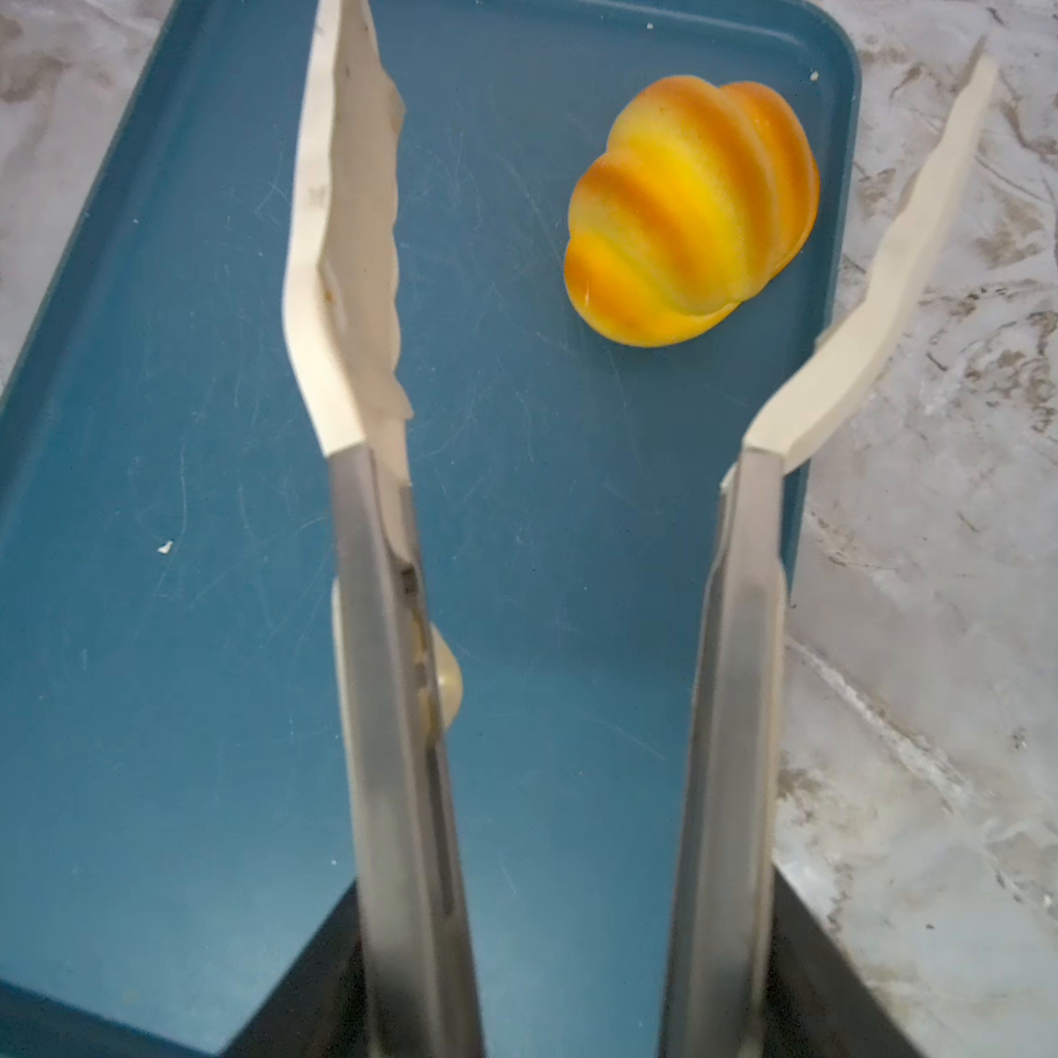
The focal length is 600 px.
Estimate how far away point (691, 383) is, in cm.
20.4
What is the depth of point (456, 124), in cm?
22.7
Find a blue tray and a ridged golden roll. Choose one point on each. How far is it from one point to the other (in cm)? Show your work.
Blue tray: at (85, 853), depth ≈ 18.2 cm
Ridged golden roll: at (696, 196), depth ≈ 16.7 cm
Offset across the image ≈ 25.9 cm
Depth offset = 18.2 - 16.7 = 1.5 cm
Distance = sqrt(offset across the image^2 + depth offset^2) = sqrt(25.9^2 + 1.5^2) = 25.9 cm
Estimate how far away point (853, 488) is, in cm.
20.1
